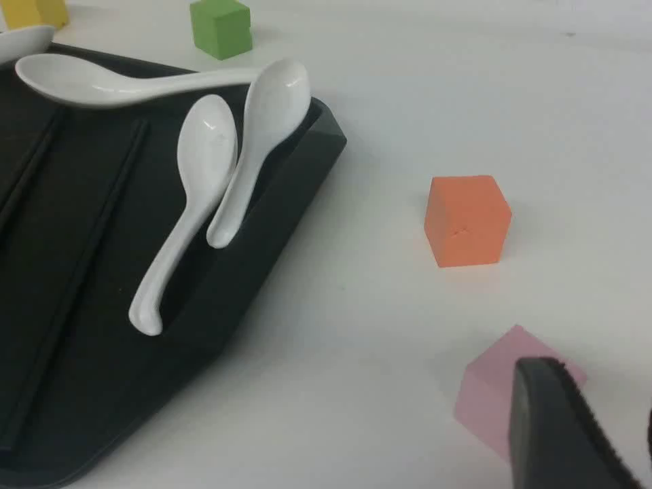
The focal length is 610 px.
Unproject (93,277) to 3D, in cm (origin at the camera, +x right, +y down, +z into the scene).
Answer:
(-11.0, 1.6, 30.0)

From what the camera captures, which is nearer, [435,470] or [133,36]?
[435,470]

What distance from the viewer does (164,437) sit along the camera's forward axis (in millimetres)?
243

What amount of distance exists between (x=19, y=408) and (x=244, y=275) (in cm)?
10.1

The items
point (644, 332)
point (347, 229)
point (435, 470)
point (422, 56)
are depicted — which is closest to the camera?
point (435, 470)

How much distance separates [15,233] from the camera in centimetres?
32.2

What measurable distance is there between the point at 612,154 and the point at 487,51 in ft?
0.524

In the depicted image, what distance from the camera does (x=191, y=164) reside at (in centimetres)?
34.2

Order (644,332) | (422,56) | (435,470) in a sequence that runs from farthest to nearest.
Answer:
(422,56) → (644,332) → (435,470)

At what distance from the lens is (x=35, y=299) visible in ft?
0.947

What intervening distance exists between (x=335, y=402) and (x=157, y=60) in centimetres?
34.0

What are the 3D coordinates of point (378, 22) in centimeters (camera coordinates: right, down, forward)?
(4.7, -19.7, 54.9)

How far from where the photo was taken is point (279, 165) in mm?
356

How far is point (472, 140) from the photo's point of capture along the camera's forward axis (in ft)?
1.325

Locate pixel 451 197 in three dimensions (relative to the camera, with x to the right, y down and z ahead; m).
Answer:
(0.062, -0.023, 0.302)

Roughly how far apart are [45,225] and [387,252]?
0.176 metres

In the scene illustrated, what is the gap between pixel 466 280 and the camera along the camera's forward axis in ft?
1.004

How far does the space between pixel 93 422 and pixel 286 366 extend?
0.257 feet

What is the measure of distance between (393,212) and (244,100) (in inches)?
5.08

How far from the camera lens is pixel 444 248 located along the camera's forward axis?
11.99 inches

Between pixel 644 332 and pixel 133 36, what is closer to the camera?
pixel 644 332

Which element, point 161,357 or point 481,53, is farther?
point 481,53

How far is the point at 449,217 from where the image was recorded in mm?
294
